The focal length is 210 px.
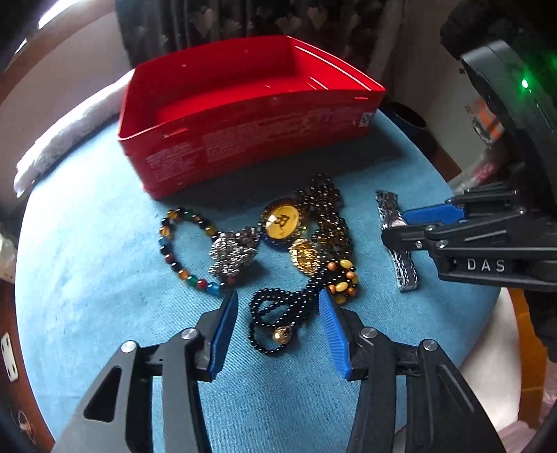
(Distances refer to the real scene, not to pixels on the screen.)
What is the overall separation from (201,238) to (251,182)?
0.210ft

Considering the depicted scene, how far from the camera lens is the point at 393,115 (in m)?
0.792

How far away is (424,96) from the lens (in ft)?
2.502

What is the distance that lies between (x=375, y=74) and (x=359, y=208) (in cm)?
110.6

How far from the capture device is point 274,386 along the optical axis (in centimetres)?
11.0

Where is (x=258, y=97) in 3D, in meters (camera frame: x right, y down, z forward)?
(-0.014, -0.097, 0.125)

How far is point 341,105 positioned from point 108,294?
0.255 metres

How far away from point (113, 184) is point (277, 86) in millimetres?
256

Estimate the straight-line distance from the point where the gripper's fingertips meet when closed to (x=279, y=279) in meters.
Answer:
0.013

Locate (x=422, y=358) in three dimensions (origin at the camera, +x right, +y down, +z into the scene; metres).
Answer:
(0.053, 0.045, 0.056)

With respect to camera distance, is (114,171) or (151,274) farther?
(114,171)

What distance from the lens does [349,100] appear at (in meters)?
0.158

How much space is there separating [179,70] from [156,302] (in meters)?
0.320

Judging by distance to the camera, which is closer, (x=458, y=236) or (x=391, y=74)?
(x=458, y=236)

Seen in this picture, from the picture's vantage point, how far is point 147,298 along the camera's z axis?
12.8 centimetres

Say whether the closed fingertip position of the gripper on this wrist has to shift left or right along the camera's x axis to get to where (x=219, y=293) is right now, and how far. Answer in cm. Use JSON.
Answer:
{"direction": "left", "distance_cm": 3.9}

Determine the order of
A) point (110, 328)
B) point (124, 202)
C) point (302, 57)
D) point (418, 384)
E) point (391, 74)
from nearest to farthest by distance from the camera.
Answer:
1. point (418, 384)
2. point (110, 328)
3. point (124, 202)
4. point (302, 57)
5. point (391, 74)

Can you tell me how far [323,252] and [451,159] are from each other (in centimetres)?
122.7

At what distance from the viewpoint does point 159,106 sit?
9.10 inches

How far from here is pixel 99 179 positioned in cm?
17.0

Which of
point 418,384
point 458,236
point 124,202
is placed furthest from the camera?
point 124,202

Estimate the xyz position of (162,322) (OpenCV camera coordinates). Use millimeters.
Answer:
(-80, 58, 122)

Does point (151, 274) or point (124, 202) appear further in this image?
point (124, 202)

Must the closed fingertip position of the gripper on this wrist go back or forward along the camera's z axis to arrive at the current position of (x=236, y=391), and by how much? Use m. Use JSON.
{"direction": "back", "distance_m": 0.024}

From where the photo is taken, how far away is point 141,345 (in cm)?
11.3

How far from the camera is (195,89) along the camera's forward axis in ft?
0.822

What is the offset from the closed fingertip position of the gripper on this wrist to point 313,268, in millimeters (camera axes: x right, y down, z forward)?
(24, -14, 11)
